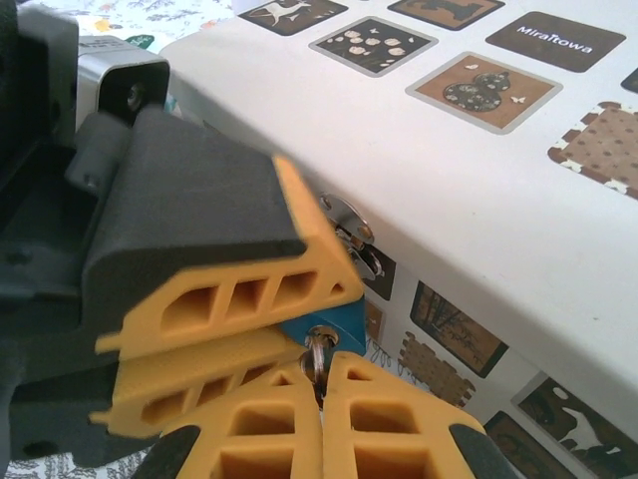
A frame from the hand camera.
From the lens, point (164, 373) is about 3.2 in away.
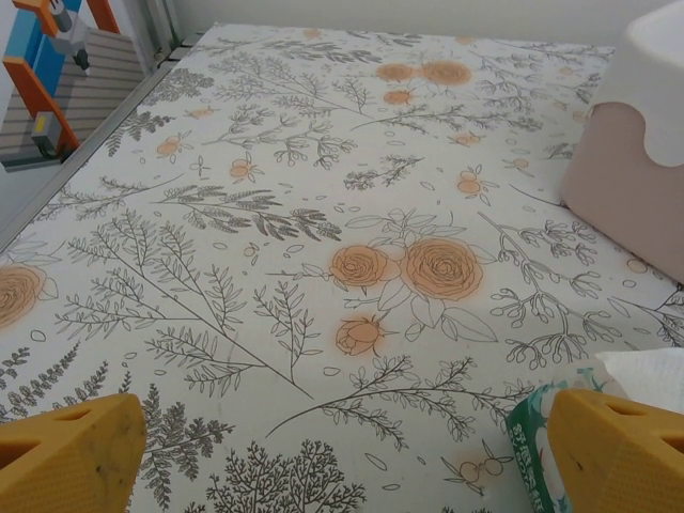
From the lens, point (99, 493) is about 3.1 in away.
